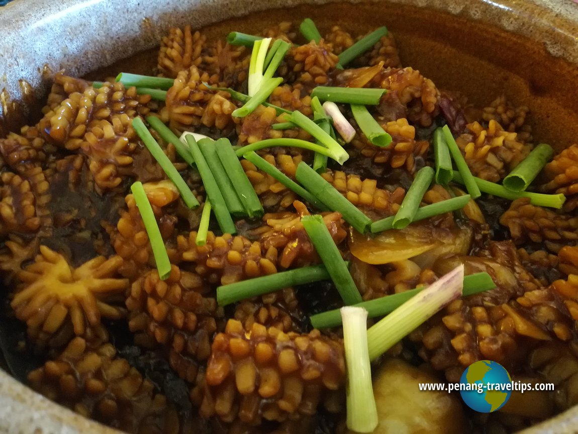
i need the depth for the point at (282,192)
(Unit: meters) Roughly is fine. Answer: The point at (282,192) sits about 0.23 meters away.
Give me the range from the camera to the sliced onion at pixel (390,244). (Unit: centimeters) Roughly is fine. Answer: Around 21 centimeters.
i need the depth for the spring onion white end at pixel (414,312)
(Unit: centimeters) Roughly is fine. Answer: Close to 20 centimeters.
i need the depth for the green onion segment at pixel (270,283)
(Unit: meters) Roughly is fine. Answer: The camera is 0.20 meters from the green onion segment at pixel (270,283).
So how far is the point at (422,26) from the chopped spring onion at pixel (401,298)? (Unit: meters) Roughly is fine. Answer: I'd say 0.13 meters.
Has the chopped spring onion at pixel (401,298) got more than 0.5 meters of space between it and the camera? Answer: nope
